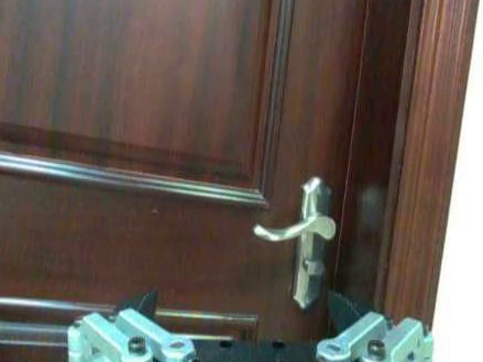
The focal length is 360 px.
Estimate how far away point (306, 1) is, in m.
0.540
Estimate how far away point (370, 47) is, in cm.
54.2
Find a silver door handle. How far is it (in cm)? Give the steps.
Pixel: (320, 226)
Edge pixels: (253, 230), (336, 227)
Apparent size = sqrt((336 - 253)^2 + (230 - 227)^2) = 83 px
Real size: about 12.3 cm
Depth = focal length * real size / apparent size = 360 * 12.3 / 83 = 53.3 cm
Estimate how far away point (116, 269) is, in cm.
51.8
